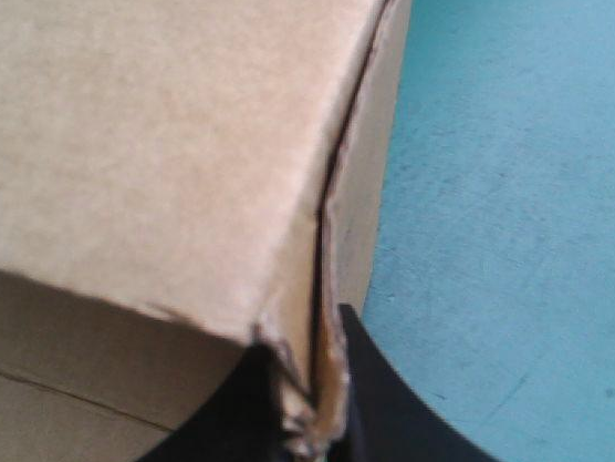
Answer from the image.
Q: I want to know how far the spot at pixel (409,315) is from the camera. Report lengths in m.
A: around 0.265 m
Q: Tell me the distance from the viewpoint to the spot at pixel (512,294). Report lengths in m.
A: around 0.268 m
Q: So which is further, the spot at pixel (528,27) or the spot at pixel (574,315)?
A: the spot at pixel (528,27)
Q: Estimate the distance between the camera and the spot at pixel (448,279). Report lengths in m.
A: around 0.271 m
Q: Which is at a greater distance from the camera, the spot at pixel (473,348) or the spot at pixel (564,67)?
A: the spot at pixel (564,67)
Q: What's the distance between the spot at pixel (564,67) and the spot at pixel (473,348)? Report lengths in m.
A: around 0.183 m
